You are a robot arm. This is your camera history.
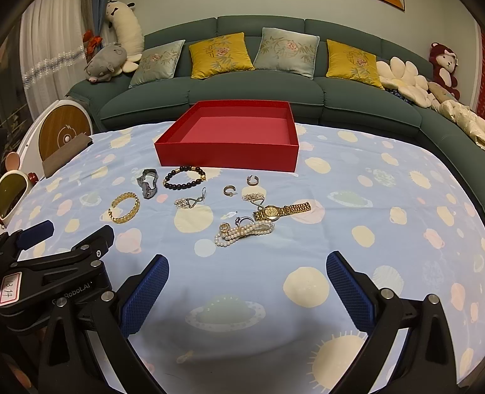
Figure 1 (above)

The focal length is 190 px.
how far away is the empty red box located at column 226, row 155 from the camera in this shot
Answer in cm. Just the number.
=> 30.0
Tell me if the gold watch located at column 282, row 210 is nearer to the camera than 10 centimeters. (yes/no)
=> No.
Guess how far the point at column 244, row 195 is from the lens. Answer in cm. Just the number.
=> 27.3
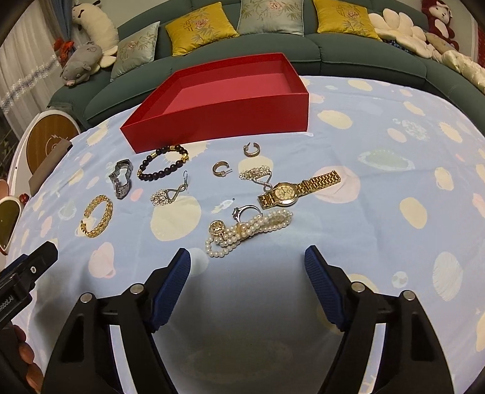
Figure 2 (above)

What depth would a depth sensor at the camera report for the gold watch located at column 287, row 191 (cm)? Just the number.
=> 16.2
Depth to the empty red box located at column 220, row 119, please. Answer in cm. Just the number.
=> 20.4
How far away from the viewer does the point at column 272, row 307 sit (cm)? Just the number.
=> 11.1
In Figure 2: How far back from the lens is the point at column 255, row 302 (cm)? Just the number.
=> 11.5
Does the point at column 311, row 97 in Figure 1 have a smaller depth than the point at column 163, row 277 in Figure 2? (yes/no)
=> No.
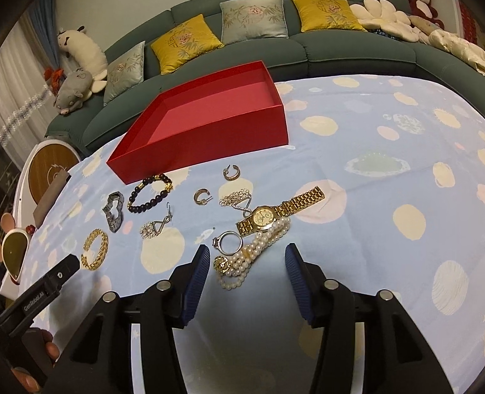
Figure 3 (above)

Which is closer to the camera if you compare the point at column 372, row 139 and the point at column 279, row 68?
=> point at column 372, row 139
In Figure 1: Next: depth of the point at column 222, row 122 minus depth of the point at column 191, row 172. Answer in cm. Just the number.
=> 14.1
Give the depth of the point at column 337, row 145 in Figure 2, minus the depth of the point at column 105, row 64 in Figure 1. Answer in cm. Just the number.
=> -65.6
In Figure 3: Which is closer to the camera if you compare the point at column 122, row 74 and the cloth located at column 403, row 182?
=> cloth located at column 403, row 182
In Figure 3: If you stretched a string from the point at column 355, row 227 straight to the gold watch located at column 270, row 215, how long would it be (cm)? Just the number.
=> 6.9
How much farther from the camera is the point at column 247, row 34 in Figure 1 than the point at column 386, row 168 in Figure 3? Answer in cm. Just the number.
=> 95.5
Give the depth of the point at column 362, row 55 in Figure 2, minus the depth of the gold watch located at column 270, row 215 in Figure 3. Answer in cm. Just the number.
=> 43.1
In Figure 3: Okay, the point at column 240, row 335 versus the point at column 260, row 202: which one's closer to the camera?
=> point at column 240, row 335
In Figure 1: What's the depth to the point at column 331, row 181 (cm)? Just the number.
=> 28.7
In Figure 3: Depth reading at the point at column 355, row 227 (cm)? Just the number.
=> 12.8
